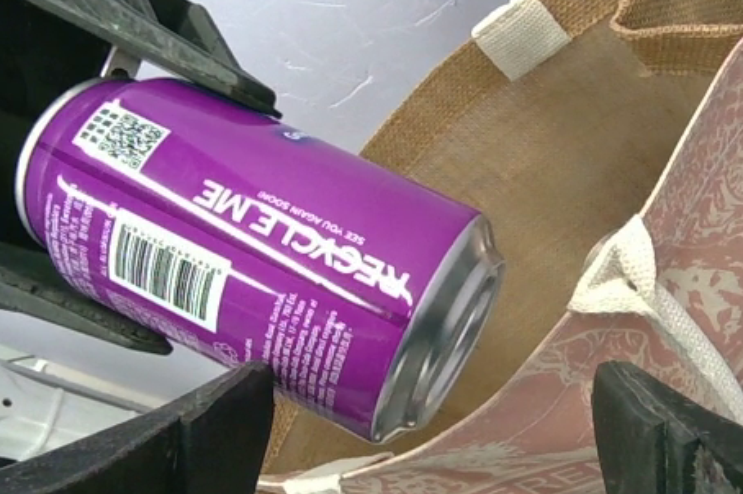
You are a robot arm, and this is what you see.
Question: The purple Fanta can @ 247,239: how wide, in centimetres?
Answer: 5.8

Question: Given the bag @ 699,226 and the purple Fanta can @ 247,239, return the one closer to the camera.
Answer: purple Fanta can

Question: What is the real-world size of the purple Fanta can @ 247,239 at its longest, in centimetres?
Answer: 11.7

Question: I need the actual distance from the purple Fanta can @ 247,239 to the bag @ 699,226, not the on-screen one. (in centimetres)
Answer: 15.7

